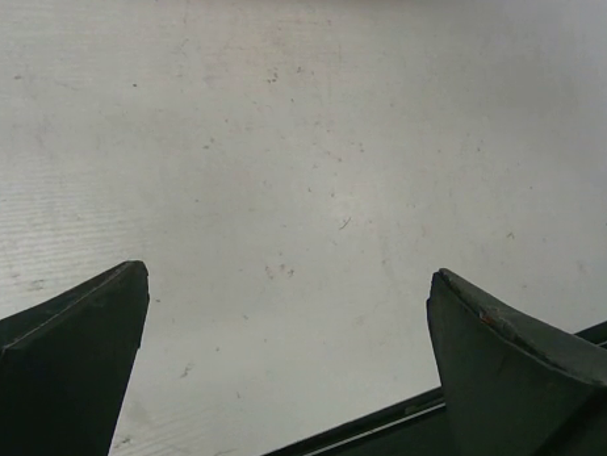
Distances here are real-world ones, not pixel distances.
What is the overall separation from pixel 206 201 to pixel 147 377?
0.121m

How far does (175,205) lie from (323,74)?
16.8 cm

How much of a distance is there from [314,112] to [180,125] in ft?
0.360

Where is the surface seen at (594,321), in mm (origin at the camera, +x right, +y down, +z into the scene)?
(292, 93, 515)

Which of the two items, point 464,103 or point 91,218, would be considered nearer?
point 91,218

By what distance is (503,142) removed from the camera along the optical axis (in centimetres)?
50.2

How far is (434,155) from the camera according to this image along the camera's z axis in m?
0.458

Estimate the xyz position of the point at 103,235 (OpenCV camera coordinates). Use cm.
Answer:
(-12.6, 0.5, 32.3)

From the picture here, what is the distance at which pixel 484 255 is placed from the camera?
463 millimetres

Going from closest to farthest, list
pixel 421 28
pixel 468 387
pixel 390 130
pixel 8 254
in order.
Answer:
pixel 468 387 < pixel 8 254 < pixel 390 130 < pixel 421 28

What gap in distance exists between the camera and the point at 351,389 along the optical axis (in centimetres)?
38.2

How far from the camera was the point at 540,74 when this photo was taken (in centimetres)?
54.7

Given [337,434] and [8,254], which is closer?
[8,254]

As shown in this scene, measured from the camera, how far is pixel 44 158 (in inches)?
12.43

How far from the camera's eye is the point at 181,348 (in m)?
0.333

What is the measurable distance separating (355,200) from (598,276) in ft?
0.971

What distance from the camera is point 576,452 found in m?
0.069

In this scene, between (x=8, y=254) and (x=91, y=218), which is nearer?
(x=8, y=254)

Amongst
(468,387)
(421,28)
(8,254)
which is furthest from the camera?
(421,28)

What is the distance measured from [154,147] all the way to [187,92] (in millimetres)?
49

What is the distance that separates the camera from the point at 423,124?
0.459 meters

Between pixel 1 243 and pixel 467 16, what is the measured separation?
0.458 metres

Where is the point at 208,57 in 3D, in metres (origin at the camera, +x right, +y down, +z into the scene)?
(-0.070, -0.126, 0.378)
